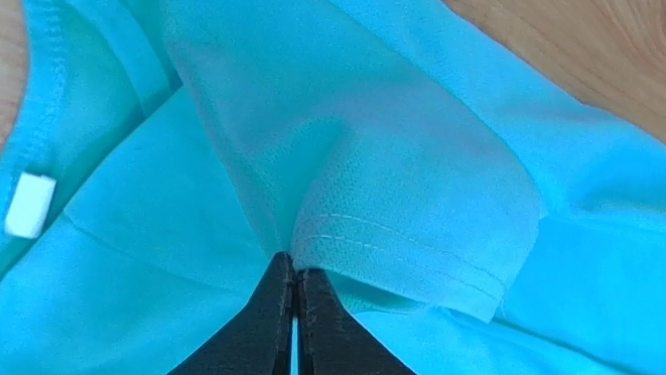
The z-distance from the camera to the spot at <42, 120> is 25.1 centimetres.
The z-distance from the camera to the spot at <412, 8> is 27.6 centimetres.
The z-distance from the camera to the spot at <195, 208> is 27.4 centimetres.
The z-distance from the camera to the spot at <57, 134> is 25.4 centimetres.
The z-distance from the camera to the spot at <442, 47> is 29.0 centimetres.
